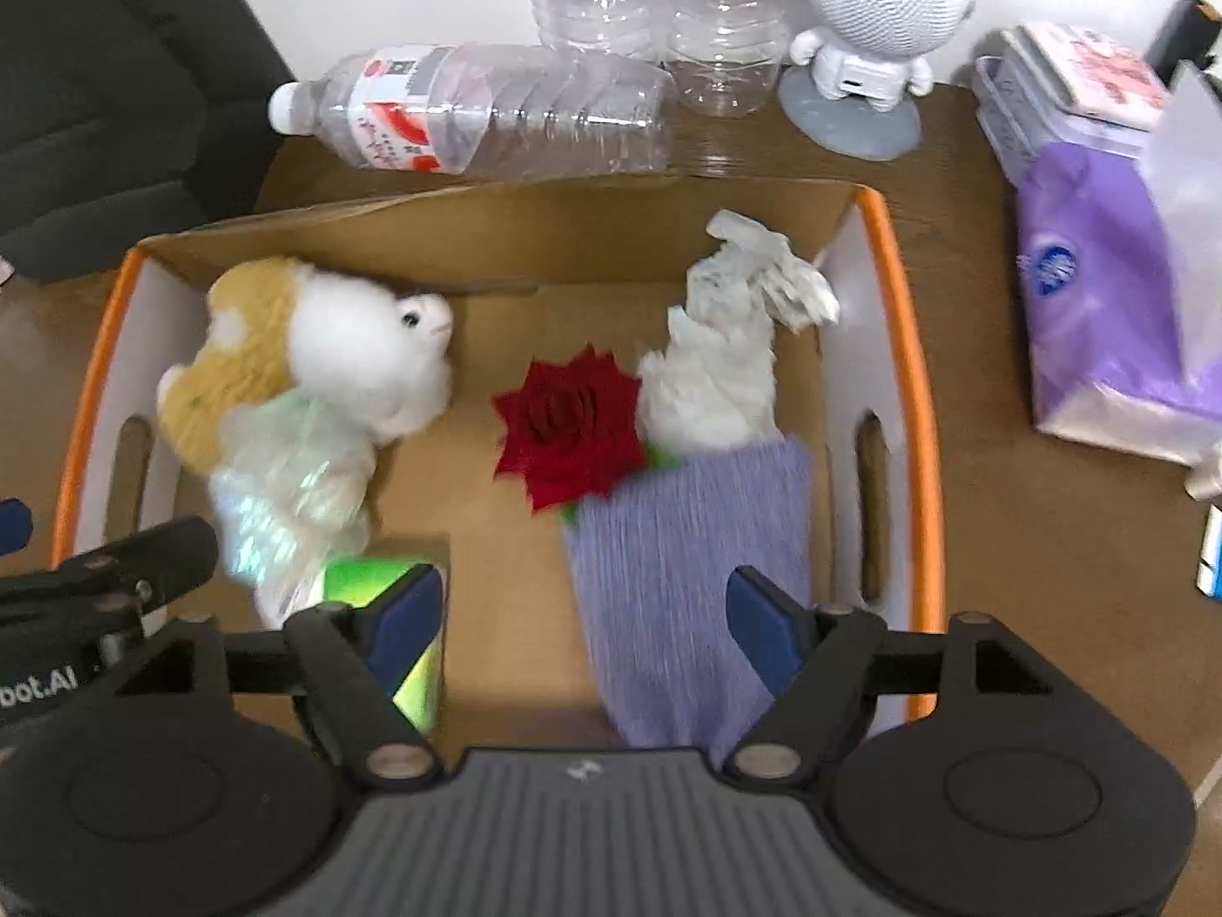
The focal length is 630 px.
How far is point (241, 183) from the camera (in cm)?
31.3
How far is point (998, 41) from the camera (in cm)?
26.0
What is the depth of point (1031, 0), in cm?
22.3
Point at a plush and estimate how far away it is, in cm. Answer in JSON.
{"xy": [316, 362], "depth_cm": 23.0}
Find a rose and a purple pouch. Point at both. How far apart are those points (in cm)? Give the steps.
Rose: pixel (573, 434), depth ≈ 22.1 cm
Purple pouch: pixel (695, 556), depth ≈ 19.9 cm
Gap in the image plane ≈ 5.6 cm
Depth gap = 22.1 - 19.9 = 2.2 cm
Distance = √(gap in the image plane² + depth gap²) = √(5.6² + 2.2²) = 6.0 cm
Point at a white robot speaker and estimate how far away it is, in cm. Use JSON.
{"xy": [876, 17], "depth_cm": 21.1}
